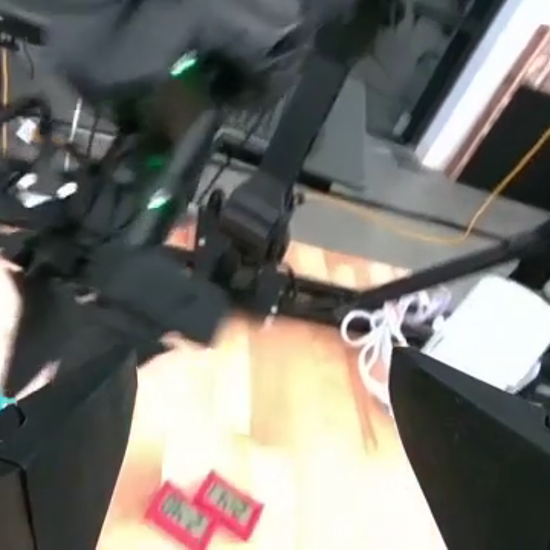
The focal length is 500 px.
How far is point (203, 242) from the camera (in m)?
0.728
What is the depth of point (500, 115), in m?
3.101
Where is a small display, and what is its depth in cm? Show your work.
Pixel: (229, 504)
Opposite edges: (201, 488), (256, 524)
Apparent size = √((256 − 201)² + (524 − 488)²) = 66 px
Physical size ≈ 6.2 cm
Depth = focal length × physical size / apparent size = 500 × 6.2 / 66 = 47.0 cm
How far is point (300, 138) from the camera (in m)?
0.552
